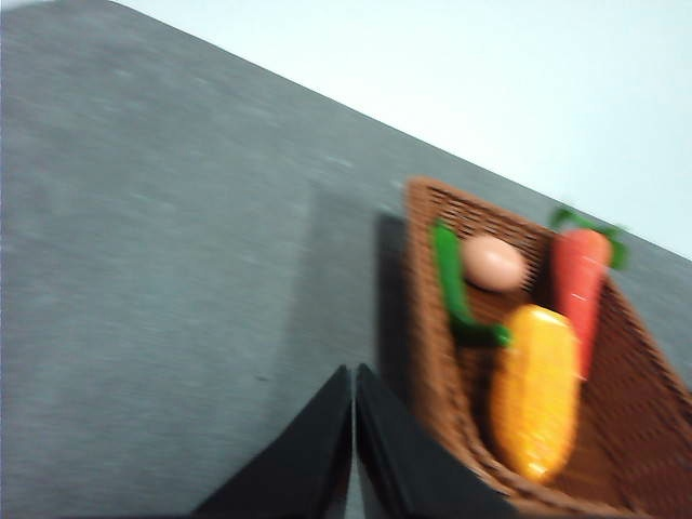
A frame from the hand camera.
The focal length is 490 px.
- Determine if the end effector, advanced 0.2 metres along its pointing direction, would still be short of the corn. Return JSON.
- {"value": false}
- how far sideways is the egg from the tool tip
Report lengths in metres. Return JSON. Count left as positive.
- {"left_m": -0.112}
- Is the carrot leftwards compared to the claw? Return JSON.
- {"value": false}
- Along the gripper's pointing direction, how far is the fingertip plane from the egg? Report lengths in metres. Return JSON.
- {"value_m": 0.264}
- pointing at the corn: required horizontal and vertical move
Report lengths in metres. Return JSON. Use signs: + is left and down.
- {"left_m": -0.096, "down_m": 0.087}
